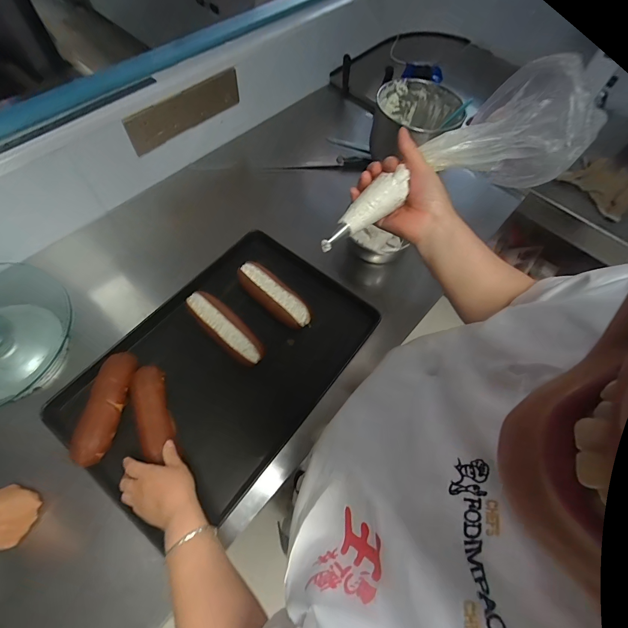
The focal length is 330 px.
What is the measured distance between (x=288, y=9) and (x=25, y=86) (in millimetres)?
1262

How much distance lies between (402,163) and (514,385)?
290mm

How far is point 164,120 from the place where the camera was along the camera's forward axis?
865 millimetres

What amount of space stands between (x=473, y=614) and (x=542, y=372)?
14.0cm

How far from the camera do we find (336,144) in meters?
1.08

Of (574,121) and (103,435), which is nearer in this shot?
(574,121)

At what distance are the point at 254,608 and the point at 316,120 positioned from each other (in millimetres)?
1135

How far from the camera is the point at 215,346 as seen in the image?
684 millimetres

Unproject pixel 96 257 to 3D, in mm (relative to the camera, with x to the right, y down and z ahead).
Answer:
(-670, -174, 1031)

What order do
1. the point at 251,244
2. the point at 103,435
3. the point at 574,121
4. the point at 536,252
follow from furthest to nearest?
the point at 536,252, the point at 251,244, the point at 103,435, the point at 574,121

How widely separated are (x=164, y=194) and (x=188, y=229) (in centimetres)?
13.9

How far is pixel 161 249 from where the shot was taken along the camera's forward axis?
114.0 centimetres

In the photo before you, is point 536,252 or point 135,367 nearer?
point 135,367

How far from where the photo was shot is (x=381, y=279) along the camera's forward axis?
34.13 inches

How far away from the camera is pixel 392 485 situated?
23.4cm

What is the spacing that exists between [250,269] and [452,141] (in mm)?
500

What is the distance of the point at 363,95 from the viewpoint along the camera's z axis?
54.67 inches

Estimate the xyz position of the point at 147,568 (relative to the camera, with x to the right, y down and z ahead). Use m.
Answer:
(-0.272, 0.417, 0.547)

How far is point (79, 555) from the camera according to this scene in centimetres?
72.1

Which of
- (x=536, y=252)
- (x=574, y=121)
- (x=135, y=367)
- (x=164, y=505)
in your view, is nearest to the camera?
(x=574, y=121)

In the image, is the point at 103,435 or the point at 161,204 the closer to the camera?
the point at 103,435

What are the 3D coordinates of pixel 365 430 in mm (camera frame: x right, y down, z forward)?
(45, 103, 295)

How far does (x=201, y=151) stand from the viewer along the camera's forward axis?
1165mm
